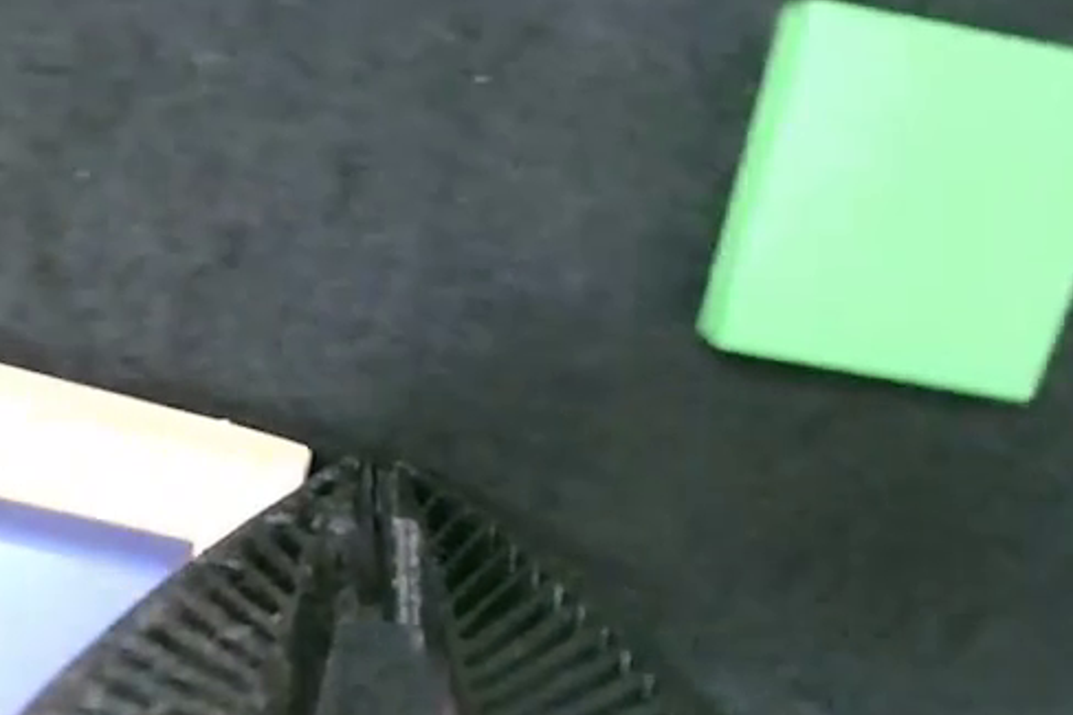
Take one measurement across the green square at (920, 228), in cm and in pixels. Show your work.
Physical size: about 3.6 cm
Opposite edges: (890, 379), (961, 25)
Apparent size = sqrt((961 - 890)^2 + (379 - 25)^2) = 361 px
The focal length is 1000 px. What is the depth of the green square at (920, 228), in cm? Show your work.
Depth = focal length * physical size / apparent size = 1000 * 3.6 / 361 = 10.0 cm
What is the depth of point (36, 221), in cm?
11.3
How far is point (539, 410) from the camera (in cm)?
11.9
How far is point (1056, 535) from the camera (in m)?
0.124
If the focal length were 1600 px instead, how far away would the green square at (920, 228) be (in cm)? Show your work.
Depth = focal length * physical size / apparent size = 1600 * 3.6 / 361 = 16.0 cm
